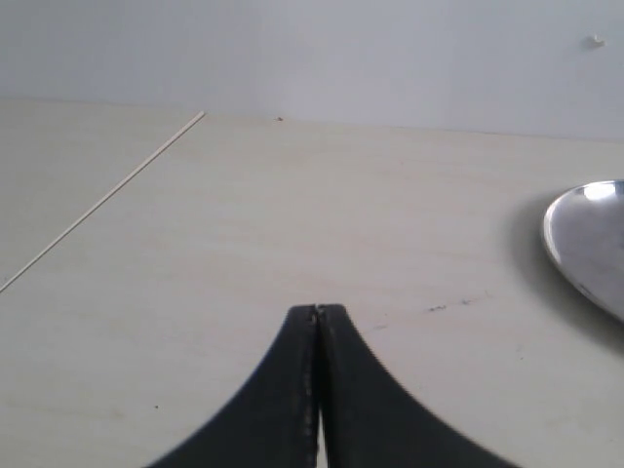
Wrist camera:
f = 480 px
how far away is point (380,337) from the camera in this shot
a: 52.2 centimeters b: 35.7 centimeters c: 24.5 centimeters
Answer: b
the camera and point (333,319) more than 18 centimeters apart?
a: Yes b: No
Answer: b
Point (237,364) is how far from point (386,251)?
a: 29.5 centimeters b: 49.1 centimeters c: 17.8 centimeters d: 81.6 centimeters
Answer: c
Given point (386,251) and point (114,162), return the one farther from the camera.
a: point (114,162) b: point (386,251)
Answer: a
